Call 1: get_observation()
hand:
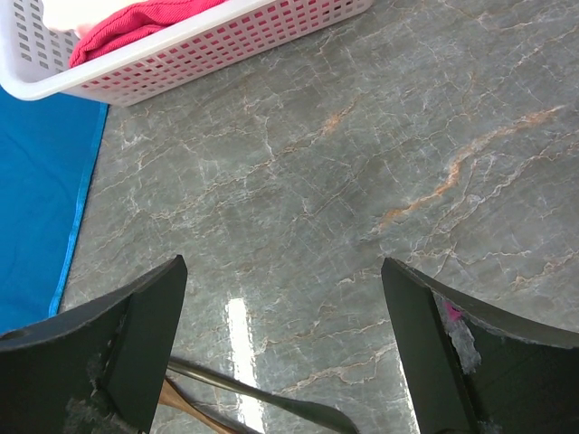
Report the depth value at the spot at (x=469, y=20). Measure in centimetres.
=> About 30.8 centimetres from the camera.
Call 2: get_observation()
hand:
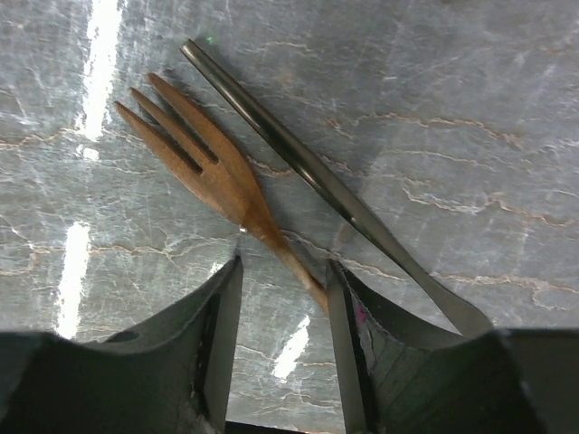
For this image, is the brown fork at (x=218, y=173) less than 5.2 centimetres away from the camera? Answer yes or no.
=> No.
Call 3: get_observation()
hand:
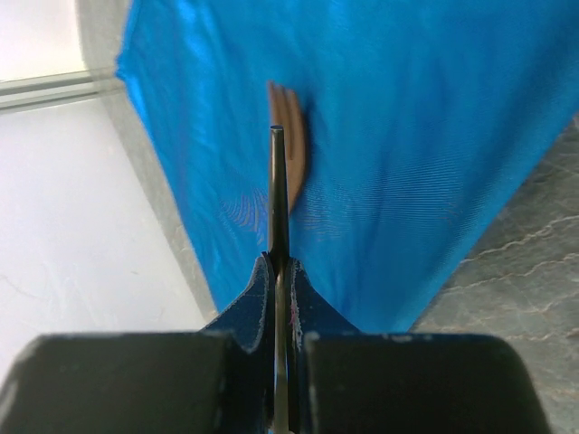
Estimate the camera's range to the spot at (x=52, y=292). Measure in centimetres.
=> Maybe 44.6 centimetres.
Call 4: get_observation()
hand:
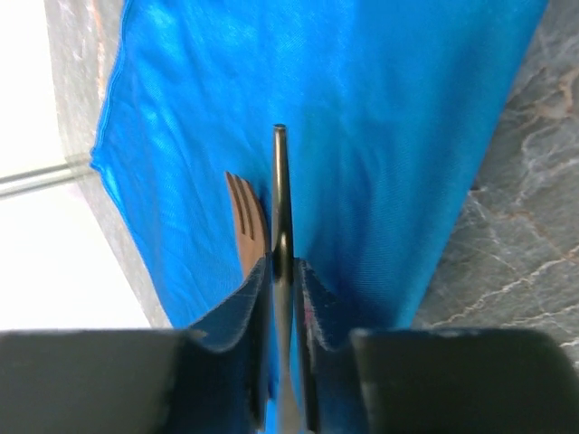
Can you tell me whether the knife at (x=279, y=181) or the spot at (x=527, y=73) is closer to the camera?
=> Closer: the spot at (x=527, y=73)
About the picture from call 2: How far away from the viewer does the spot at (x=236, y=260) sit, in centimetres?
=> The camera is 14.3 centimetres from the spot at (x=236, y=260).
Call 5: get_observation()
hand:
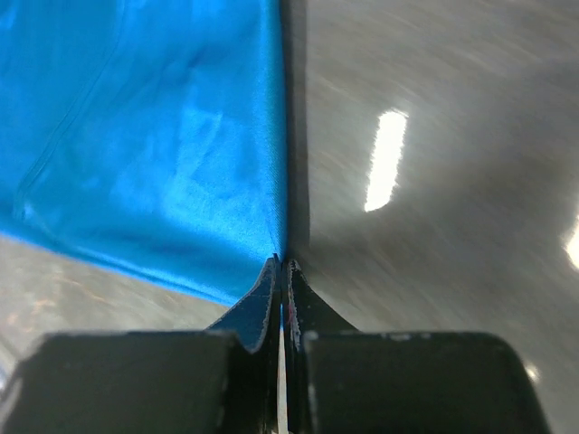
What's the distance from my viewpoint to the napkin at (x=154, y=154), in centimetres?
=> 18.2 centimetres from the camera.
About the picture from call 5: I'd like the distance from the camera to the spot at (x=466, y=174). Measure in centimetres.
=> Somewhere near 10.7 centimetres.
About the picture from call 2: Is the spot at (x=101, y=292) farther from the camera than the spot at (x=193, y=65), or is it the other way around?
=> I think the spot at (x=101, y=292).
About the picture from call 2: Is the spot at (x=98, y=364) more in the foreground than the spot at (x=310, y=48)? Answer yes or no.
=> Yes.
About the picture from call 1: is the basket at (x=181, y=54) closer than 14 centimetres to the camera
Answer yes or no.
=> No.
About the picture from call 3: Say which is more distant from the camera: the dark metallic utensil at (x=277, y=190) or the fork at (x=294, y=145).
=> The fork, it's more distant.
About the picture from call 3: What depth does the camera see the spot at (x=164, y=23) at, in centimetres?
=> Close to 22.0 centimetres.
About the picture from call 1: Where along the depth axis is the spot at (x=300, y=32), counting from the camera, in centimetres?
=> It's roughly 32.3 centimetres from the lens.
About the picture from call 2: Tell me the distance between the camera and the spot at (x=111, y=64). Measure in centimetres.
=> The camera is 10.7 centimetres from the spot at (x=111, y=64).
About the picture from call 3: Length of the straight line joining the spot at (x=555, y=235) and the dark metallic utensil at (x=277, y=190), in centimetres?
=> Around 8.3 centimetres, point to point.
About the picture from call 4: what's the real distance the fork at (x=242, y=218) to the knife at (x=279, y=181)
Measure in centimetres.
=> Estimated: 5.1 centimetres.
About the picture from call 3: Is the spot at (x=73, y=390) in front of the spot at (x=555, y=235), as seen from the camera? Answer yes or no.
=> Yes.
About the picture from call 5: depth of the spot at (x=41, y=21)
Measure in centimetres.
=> 20.3 centimetres from the camera.
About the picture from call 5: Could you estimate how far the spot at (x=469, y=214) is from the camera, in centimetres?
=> Maybe 10.9 centimetres.
